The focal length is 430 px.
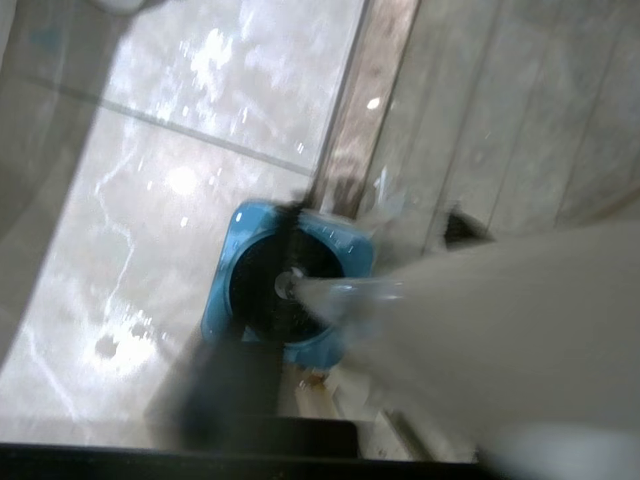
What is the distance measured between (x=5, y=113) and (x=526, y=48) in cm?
52.4

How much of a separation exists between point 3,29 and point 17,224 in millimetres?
176

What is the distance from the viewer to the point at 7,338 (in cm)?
43.1

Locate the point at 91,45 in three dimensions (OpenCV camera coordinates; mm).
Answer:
(-216, -184, 411)

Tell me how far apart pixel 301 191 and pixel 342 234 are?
18.0cm

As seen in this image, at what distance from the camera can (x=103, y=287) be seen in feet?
1.445

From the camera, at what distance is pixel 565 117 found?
477 millimetres

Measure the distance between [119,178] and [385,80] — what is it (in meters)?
0.276

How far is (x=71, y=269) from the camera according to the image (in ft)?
1.422

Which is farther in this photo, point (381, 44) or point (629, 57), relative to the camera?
point (629, 57)

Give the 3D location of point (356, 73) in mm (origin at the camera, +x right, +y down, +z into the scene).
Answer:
(34, -158, 407)

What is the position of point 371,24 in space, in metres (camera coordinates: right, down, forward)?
(0.047, -0.200, 0.398)

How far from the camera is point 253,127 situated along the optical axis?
0.443 metres

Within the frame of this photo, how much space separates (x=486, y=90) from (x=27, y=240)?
48.9 cm

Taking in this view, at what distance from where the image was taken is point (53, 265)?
430mm

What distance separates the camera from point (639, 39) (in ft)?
1.588

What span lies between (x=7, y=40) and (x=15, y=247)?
7.49 inches

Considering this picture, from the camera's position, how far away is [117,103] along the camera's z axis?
1.382 feet

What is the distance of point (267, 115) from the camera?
0.444 meters
